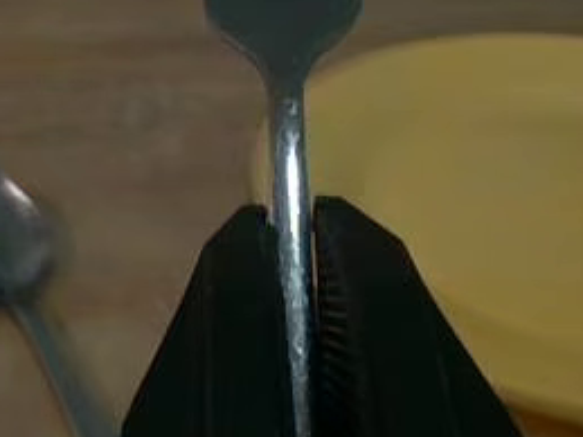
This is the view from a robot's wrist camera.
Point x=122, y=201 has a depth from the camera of 31.1 centimetres.
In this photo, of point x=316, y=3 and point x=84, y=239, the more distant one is point x=84, y=239.
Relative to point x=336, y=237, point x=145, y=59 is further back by 30.4 centimetres.
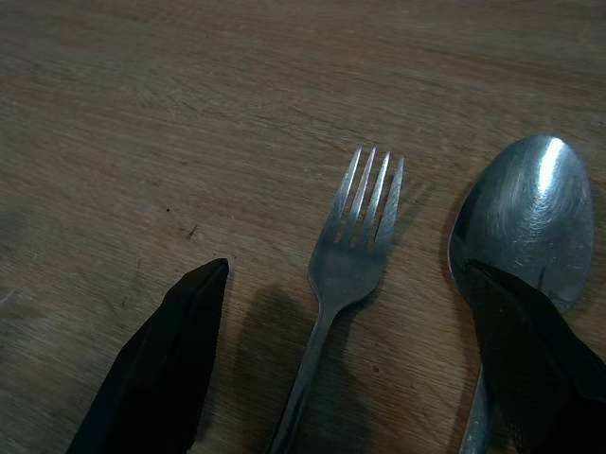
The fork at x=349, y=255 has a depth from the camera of 11.6 centimetres.
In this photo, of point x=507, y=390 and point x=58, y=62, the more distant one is point x=58, y=62.
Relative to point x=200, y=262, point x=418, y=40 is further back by 5.2 centimetres.
